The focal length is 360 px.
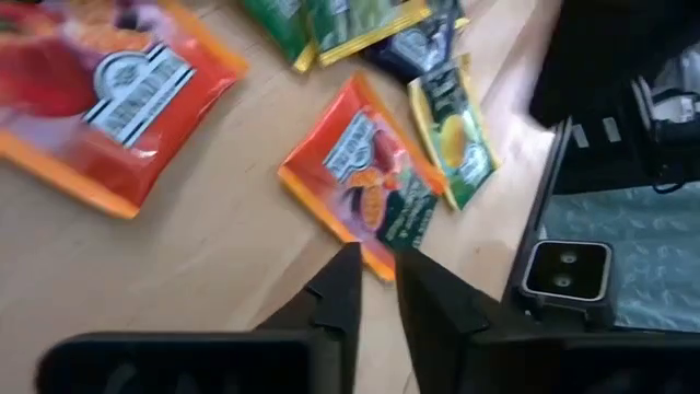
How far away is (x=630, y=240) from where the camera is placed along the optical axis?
1996mm

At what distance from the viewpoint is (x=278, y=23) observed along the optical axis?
0.426 feet

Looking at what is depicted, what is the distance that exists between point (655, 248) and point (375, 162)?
2.381 metres

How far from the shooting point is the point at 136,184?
0.094 metres

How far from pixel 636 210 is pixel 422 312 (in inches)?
102.11

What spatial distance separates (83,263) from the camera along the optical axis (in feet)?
0.288

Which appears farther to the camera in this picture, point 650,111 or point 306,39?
point 650,111

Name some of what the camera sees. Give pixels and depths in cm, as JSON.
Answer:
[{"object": "orange sachet", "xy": [366, 181], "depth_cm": 15.5}]

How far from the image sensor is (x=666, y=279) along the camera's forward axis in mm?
1770

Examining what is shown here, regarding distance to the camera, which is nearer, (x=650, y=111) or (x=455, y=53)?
(x=455, y=53)

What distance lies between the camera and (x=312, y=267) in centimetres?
13.2

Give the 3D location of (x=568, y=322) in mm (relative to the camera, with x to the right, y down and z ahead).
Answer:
(123, 70, 199)

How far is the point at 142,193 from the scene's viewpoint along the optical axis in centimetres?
9.5

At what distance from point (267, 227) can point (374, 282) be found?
0.056m

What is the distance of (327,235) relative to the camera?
138 mm

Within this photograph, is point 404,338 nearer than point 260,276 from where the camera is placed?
No

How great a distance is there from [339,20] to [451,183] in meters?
0.100

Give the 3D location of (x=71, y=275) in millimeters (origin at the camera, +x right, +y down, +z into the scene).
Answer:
(-69, 19, 86)
